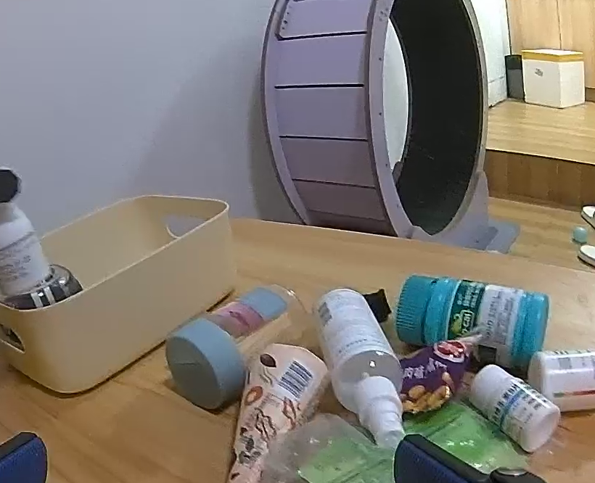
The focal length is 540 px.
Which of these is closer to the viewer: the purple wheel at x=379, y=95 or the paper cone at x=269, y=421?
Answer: The paper cone.
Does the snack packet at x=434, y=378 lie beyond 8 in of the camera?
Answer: Yes.
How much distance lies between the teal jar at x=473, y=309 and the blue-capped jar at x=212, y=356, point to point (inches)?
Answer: They're about 5.9 in apart.
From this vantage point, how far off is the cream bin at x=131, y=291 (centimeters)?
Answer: 34.0 cm.
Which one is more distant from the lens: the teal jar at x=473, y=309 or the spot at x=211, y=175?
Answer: The spot at x=211, y=175 lies farther out.
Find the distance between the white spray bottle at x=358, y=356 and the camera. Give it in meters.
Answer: It's about 0.272 m away.
